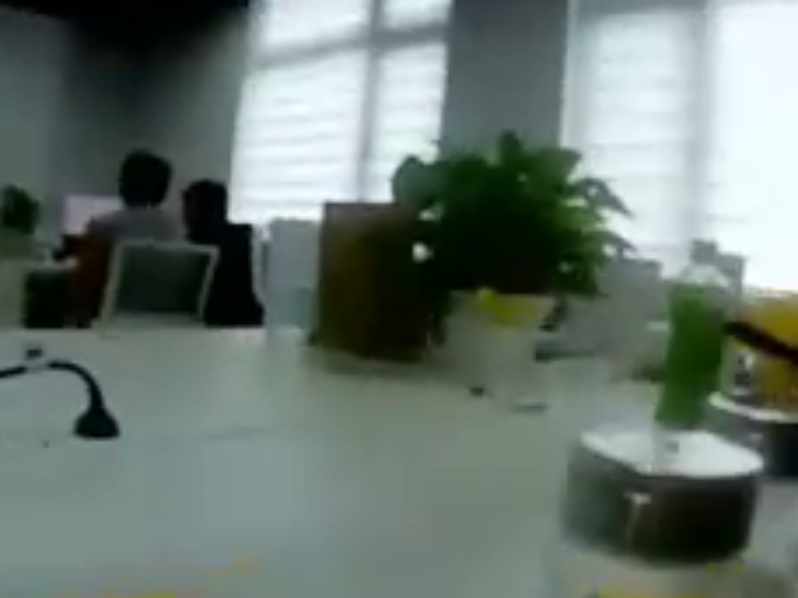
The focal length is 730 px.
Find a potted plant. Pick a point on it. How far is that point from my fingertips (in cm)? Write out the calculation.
Where the fingertips would meet: at (375, 566), depth ≈ 12.4 cm
Potted plant: at (505, 222), depth ≈ 105.8 cm
Forward = object depth - fingertip depth = 105.8 - 12.4 = 93.4 cm
Right of the fingertips ≈ 17.2 cm
Down from the fingertips ≈ -14.2 cm
Straight-line distance = √(forward² + right² + down²) = √(93.4² + 17.2² + (-14.2)²) = 96.0 cm
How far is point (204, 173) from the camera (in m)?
4.661
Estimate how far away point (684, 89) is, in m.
2.537
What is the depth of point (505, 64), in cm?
305.3
